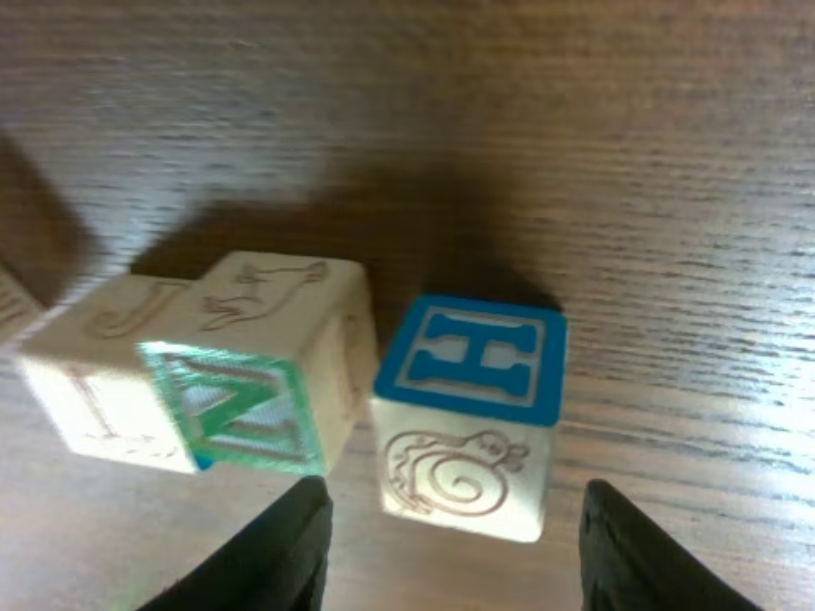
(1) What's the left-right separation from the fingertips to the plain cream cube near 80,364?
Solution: 66 mm to the left.
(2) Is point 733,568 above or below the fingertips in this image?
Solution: Below.
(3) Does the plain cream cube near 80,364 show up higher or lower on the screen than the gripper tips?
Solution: Higher.
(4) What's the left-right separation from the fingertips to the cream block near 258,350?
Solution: 30 mm to the left.
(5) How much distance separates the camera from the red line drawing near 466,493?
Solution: 92 mm.
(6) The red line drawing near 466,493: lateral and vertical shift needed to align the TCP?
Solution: 3 mm to the right / 4 mm up.
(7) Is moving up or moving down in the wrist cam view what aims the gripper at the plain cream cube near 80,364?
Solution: Up.
